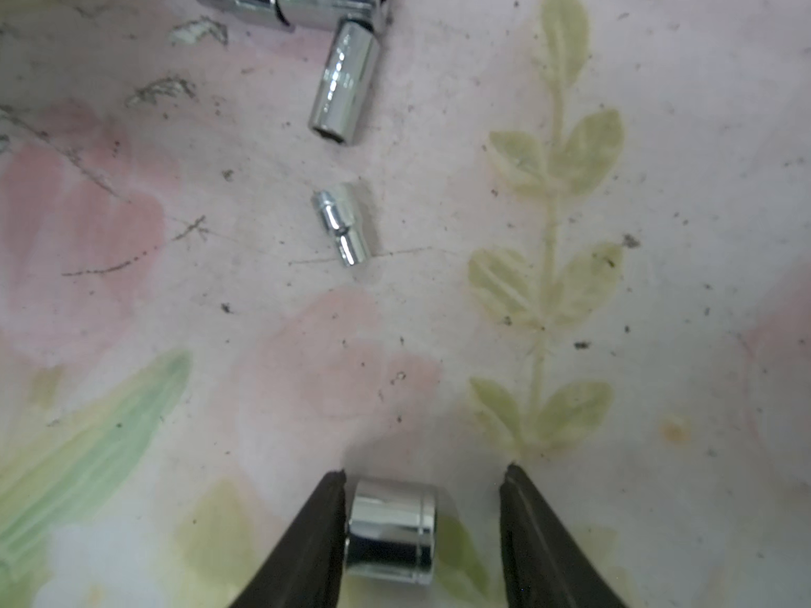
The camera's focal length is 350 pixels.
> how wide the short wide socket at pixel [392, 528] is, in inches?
About 0.9 in
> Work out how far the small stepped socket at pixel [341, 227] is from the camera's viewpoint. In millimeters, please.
About 95 mm
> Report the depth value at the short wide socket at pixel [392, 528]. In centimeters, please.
About 8.7 cm
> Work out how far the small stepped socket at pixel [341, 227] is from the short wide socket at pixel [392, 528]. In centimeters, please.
About 7.2 cm
